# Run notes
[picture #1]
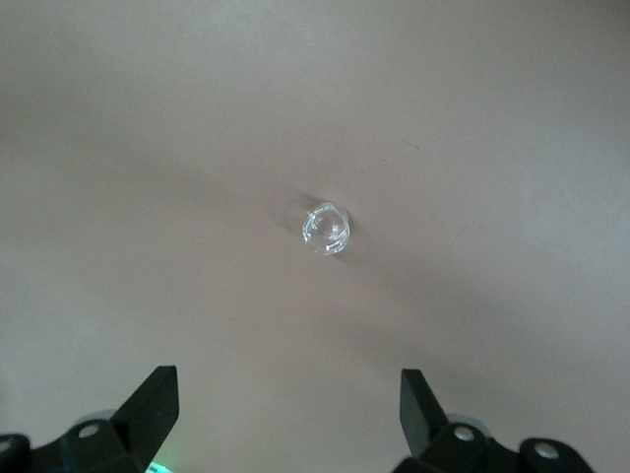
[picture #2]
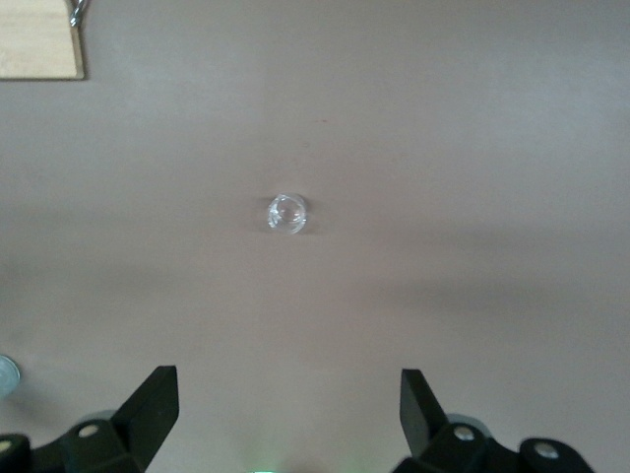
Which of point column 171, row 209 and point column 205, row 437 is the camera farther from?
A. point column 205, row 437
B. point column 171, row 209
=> A.
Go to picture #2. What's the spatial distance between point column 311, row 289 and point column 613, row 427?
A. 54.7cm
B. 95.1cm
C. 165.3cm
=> A.
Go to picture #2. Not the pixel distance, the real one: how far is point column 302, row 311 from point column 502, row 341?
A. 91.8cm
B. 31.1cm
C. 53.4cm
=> B.
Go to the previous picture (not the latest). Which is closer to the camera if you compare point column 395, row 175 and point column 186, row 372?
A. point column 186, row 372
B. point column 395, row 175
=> B.
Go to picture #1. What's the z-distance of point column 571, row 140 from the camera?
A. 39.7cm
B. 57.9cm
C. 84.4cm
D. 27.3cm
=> A.
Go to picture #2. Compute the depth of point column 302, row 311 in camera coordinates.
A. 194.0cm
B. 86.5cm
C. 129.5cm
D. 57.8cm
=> D.
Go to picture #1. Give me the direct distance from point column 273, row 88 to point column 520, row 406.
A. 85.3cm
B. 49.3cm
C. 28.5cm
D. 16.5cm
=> B.
